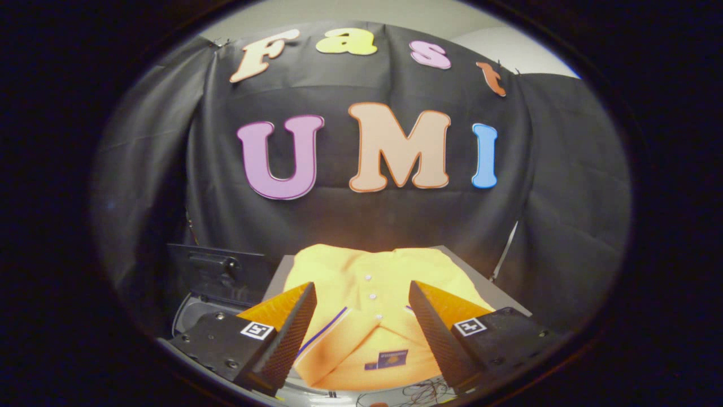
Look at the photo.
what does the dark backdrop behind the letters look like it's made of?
black fabric
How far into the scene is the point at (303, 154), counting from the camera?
50.6 centimetres
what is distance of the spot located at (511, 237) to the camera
76.8 centimetres
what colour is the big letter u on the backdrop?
light purple
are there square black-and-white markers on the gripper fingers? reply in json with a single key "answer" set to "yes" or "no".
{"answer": "yes"}
